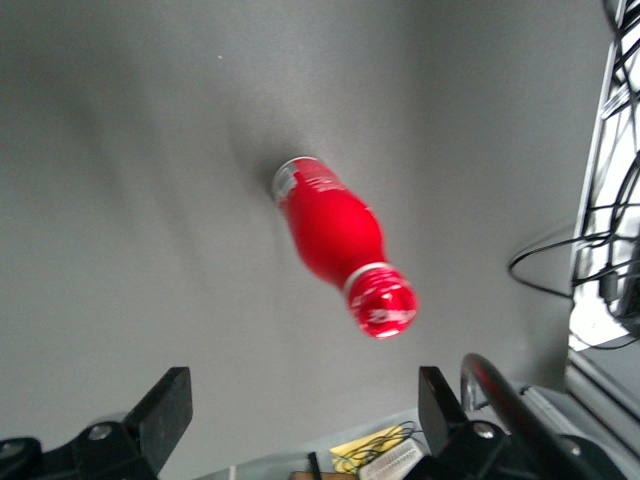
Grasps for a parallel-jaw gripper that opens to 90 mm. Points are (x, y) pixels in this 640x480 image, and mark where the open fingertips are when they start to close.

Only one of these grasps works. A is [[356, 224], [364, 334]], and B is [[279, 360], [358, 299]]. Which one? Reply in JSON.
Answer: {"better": "A", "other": "finger_hits_object"}

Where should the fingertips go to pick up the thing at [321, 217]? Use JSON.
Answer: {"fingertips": [[316, 302], [400, 239]]}

